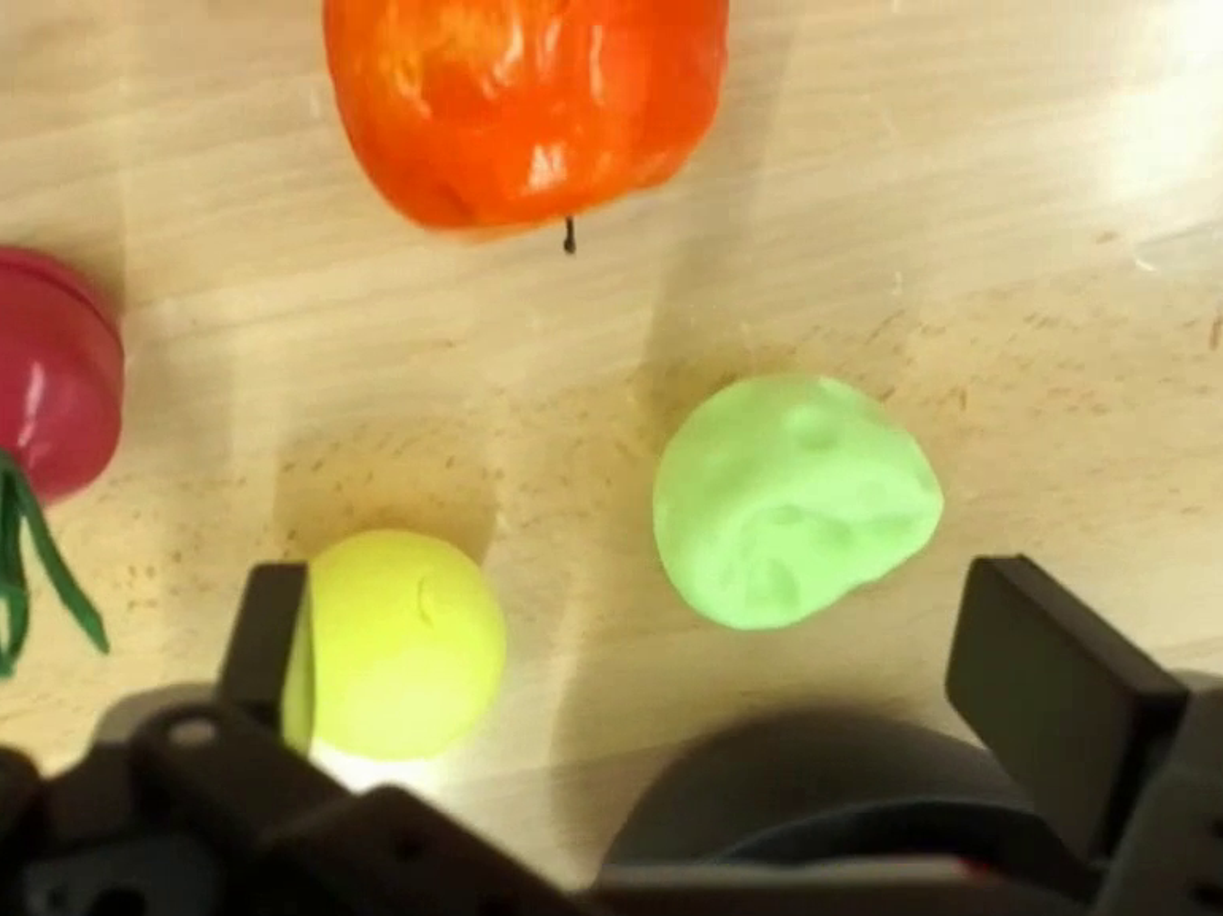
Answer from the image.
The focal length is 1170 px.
1. What's the depth to the yellow ball at [404, 608]? Round it. Don't use digits.
Twenty-eight centimetres.
2. What is the direct line distance between the yellow ball at [404, 608] and the green ball at [799, 497]? Round it. Don't use digits.
Nine centimetres.
3. Ignore everything else; how wide is the green ball at [799, 497]? Round it. Don't use digits.
Six centimetres.
4. How much distance separates the camera from the green ball at [799, 497]? Round it. Don't use digits.
Twenty-six centimetres.
